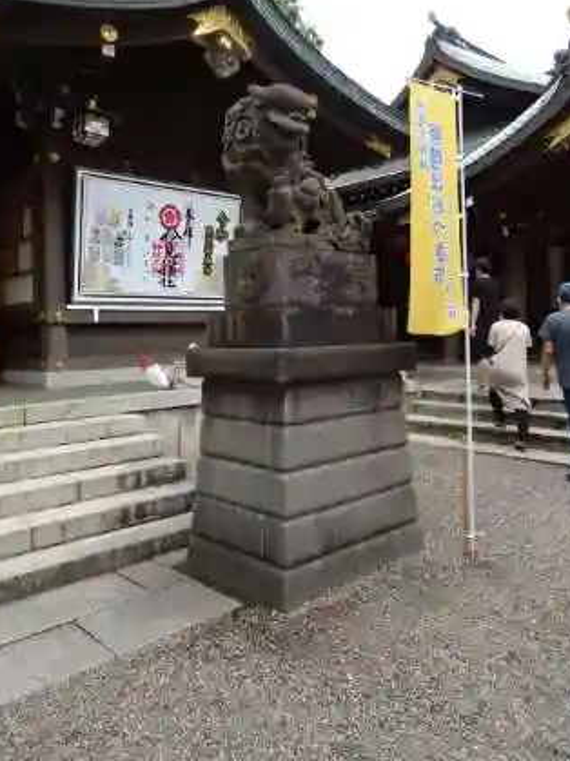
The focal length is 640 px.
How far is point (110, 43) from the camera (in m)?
6.549
